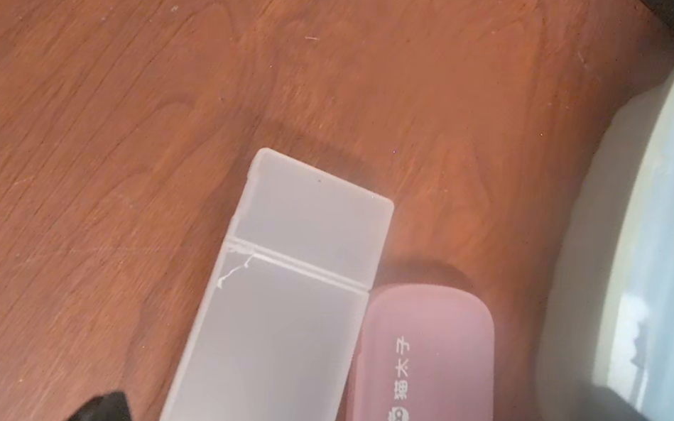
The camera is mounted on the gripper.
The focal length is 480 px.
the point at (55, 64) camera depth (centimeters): 21.7
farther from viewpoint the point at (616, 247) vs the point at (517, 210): point at (517, 210)
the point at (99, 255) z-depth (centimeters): 22.1
